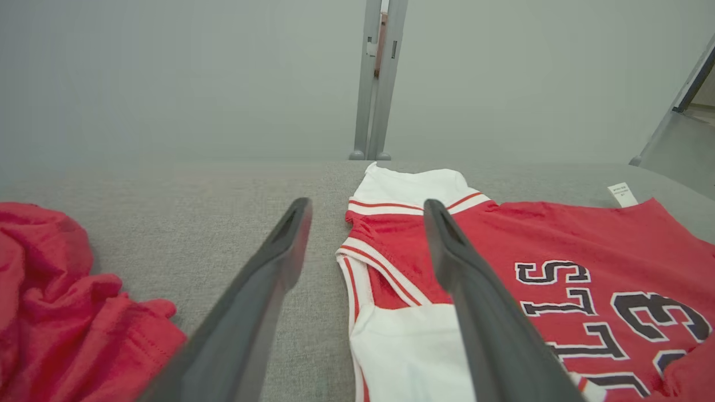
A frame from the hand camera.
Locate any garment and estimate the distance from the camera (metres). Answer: (x=564, y=242), 0.266 meters
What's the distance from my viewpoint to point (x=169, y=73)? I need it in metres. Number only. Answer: 0.554
